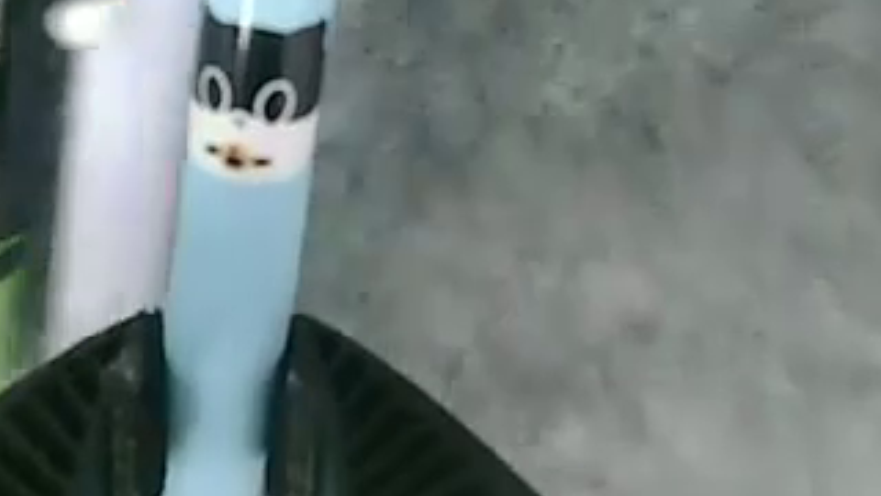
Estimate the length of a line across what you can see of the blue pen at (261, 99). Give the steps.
Actual size: about 1.2 cm
Opposite edges: (190, 92), (316, 106)
Apparent size = sqrt((316 - 190)^2 + (106 - 92)^2) = 127 px
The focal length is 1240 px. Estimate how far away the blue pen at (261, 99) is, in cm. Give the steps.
Depth = focal length * actual size / apparent size = 1240 * 1.2 / 127 = 11.7 cm
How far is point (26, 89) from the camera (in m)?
0.136
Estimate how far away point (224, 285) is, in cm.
12.2
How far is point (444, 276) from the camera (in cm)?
15.2
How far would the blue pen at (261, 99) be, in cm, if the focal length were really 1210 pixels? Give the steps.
Depth = focal length * actual size / apparent size = 1210 * 1.2 / 127 = 11.4 cm
